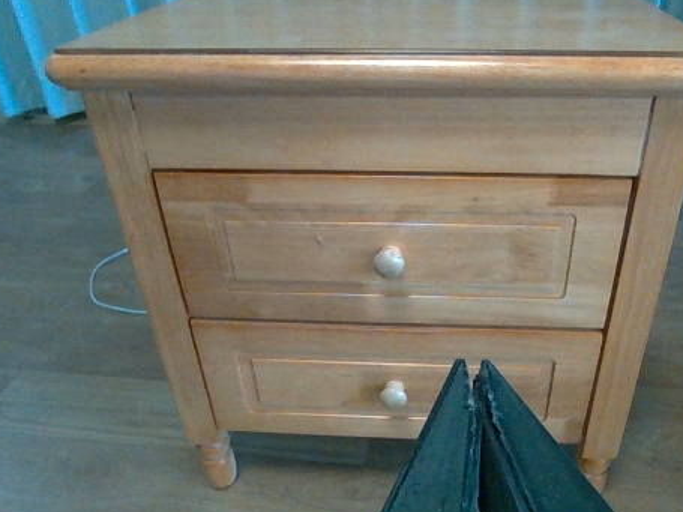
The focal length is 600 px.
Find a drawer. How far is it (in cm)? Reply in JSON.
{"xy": [269, 246], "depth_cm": 49.2}
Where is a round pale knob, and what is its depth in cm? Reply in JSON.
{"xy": [394, 397], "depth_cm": 55.5}
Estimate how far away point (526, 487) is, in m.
0.069
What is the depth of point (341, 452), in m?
0.716
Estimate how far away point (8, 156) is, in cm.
154.2
